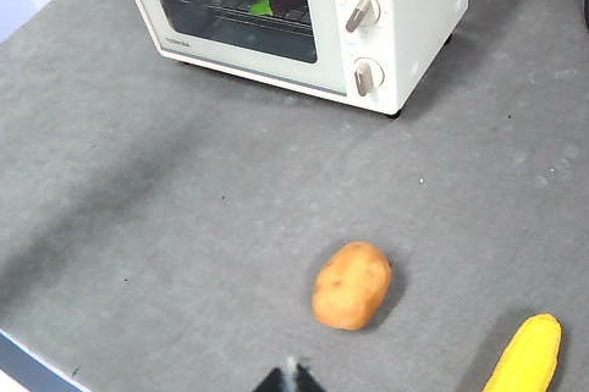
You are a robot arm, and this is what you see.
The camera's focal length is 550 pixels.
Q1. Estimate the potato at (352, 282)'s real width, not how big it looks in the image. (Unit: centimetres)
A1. roughly 6.0 cm

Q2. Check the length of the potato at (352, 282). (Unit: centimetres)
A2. Around 8.5 cm long.

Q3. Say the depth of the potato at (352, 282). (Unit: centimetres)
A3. I'd say 48.3 cm.

